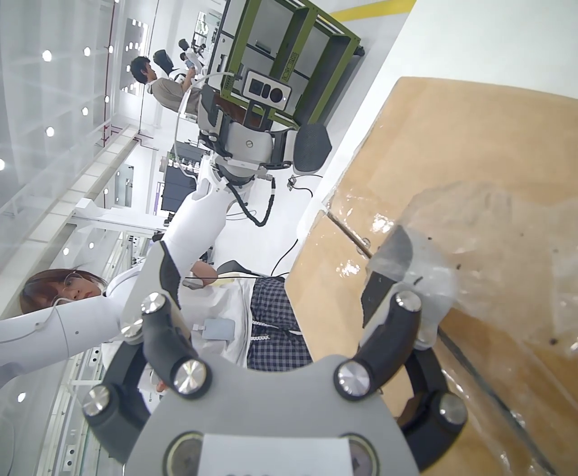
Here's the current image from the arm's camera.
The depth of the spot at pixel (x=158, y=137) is 5.5 m.
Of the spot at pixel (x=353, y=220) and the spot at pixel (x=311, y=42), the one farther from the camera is the spot at pixel (x=311, y=42).
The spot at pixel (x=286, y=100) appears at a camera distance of 0.3 m.
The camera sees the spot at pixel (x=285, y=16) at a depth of 1.2 m.
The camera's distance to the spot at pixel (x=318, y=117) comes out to 1.6 m.
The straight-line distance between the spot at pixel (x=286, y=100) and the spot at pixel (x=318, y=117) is 1.5 m.
